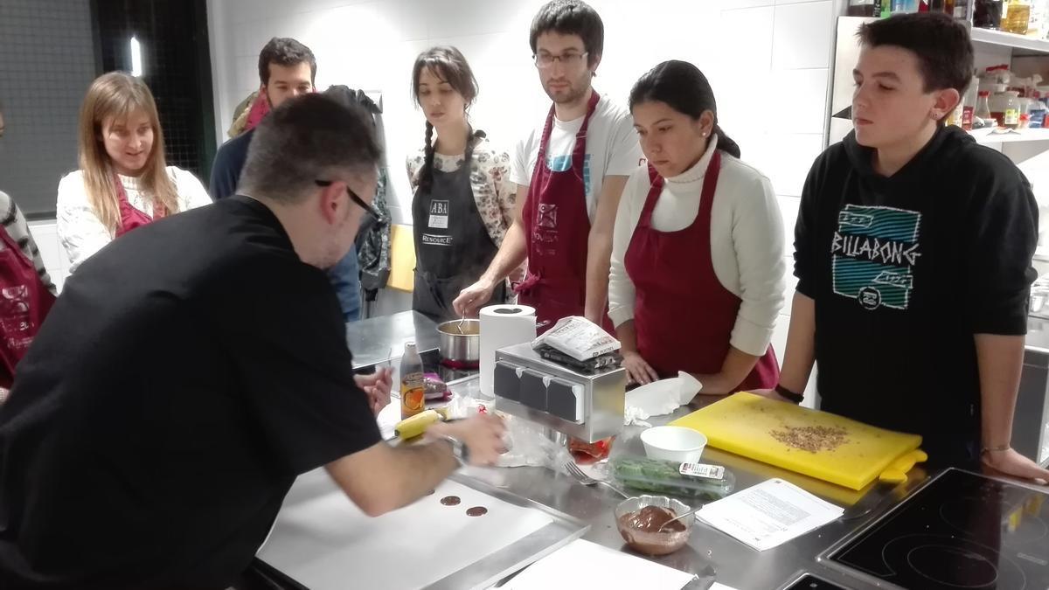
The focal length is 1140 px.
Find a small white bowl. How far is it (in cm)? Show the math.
Pixel: (673, 443)
Endpoints: (641, 440), (705, 447)
Size in the image = √((705 - 641)² + (447 - 440)²) = 64 px
Real size ≈ 11.9 cm
Distance = focal length × real size / size in the image = 1140 × 11.9 / 64 = 212.0 cm
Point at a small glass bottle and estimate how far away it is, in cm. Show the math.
Pixel: (411, 382)
Endpoints: (411, 343), (413, 415)
Size in the image = √((413 - 411)² + (415 - 343)²) = 72 px
Real size ≈ 15.1 cm
Distance = focal length × real size / size in the image = 1140 × 15.1 / 72 = 239.1 cm
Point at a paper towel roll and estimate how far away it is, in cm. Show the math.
Pixel: (502, 336)
Endpoints: (481, 392), (517, 306)
Size in the image = √((517 - 481)² + (392 - 306)²) = 93 px
Real size ≈ 20.2 cm
Distance = focal length × real size / size in the image = 1140 × 20.2 / 93 = 247.6 cm
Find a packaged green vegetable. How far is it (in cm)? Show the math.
Pixel: (673, 478)
Endpoints: (612, 469), (734, 485)
Size in the image = √((734 - 612)² + (485 - 469)²) = 123 px
Real size ≈ 21.6 cm
Distance = focal length × real size / size in the image = 1140 × 21.6 / 123 = 200.2 cm
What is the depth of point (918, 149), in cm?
225.4
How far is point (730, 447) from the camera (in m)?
2.140
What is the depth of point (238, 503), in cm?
168.8
